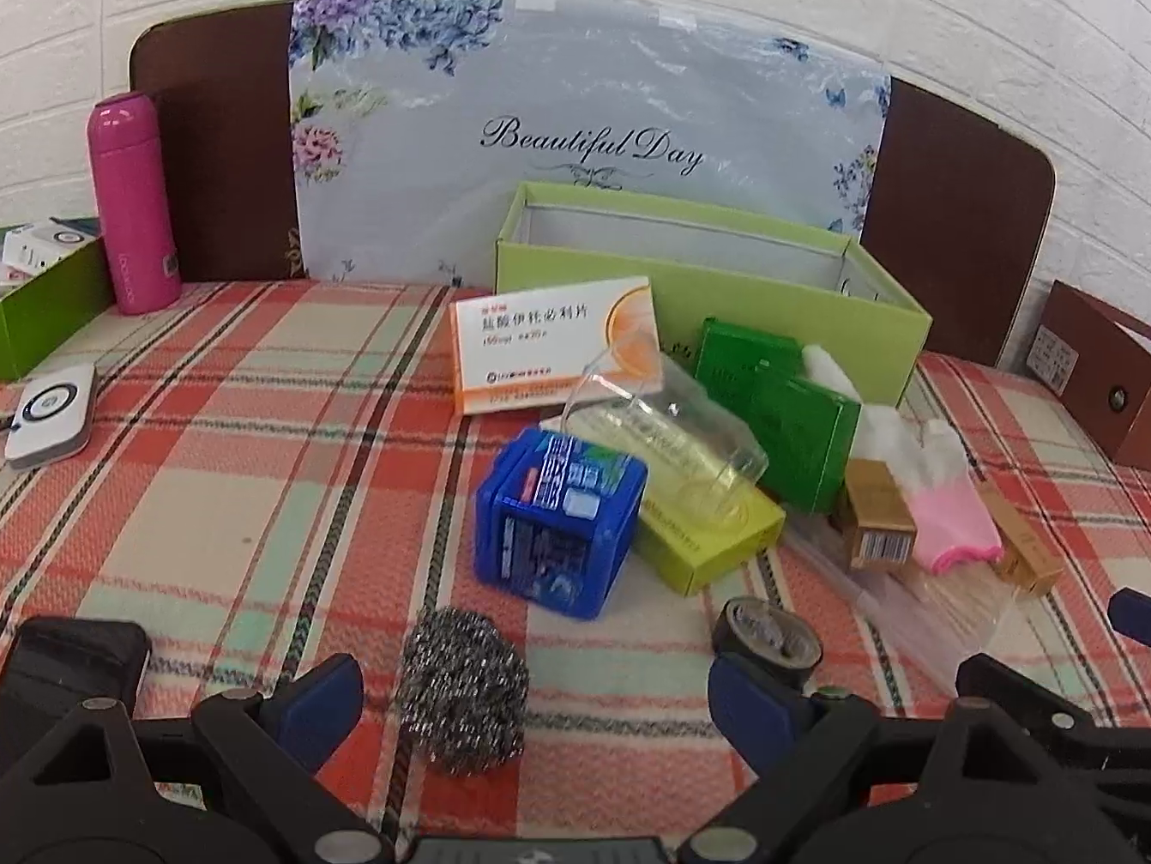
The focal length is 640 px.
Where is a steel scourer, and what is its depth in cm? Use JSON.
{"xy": [465, 703], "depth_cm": 18.6}
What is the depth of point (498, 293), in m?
0.355
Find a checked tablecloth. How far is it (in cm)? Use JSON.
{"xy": [216, 475], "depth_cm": 30.6}
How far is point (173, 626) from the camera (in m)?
0.235
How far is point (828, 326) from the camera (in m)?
0.347
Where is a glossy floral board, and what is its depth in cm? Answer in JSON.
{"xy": [587, 141], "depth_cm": 43.2}
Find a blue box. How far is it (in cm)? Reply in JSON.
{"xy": [557, 522], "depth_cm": 23.3}
